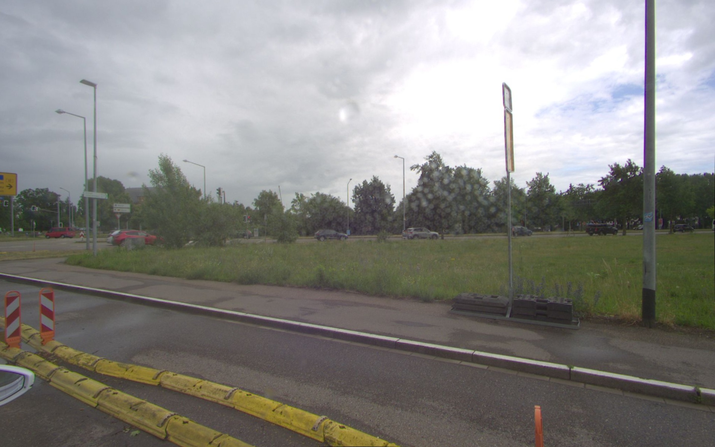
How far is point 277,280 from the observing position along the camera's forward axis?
949 centimetres

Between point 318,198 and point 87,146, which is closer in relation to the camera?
point 87,146

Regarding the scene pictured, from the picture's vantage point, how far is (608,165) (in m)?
54.2

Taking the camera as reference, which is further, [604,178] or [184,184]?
[604,178]

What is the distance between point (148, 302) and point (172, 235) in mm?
17858

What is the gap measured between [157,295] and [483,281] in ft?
25.2

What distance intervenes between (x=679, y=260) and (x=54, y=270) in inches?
964

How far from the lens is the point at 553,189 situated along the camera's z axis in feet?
258

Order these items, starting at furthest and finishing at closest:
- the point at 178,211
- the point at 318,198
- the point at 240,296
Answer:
the point at 318,198, the point at 178,211, the point at 240,296

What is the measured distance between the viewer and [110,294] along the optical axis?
8.91m

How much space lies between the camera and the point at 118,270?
1279 centimetres

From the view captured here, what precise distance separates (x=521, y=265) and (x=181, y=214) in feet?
66.1

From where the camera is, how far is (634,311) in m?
5.64

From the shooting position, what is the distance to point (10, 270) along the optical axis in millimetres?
13510

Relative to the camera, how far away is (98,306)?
773 centimetres

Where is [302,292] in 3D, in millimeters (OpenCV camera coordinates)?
(-1236, 1337, 8201)

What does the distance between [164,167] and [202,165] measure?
88.0 feet

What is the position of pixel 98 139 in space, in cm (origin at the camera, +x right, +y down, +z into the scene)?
(-1239, -418, 1744)

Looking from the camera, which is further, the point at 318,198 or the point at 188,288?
the point at 318,198

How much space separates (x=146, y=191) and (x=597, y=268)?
81.7 ft

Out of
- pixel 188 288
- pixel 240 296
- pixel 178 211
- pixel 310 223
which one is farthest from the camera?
pixel 310 223

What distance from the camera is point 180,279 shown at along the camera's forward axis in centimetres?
1075

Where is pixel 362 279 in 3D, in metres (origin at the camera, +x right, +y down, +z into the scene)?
(0.12, 1.16, 8.99)
